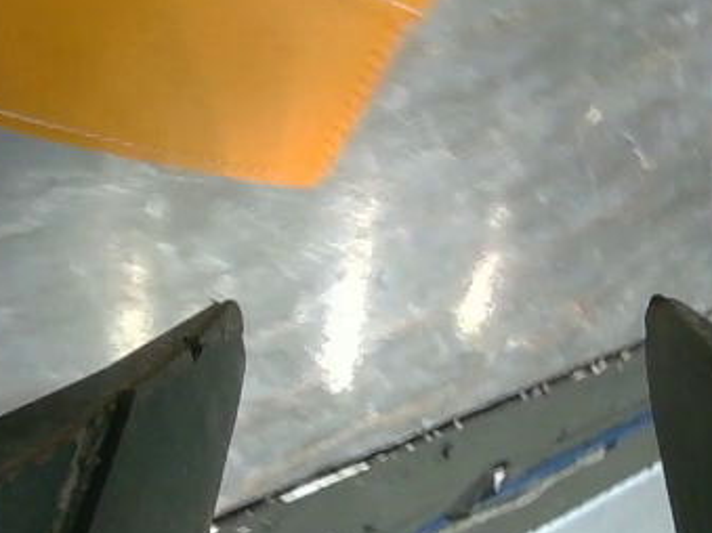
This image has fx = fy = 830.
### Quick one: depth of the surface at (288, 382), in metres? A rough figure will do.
About 0.24 m

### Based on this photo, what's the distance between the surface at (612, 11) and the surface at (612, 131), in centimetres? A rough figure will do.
About 4 cm

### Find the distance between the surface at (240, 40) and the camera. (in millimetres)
About 143 mm

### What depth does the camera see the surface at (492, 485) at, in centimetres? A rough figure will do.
About 35 cm

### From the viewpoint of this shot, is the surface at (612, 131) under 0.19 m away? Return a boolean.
False

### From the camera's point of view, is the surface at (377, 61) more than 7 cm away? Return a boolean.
True

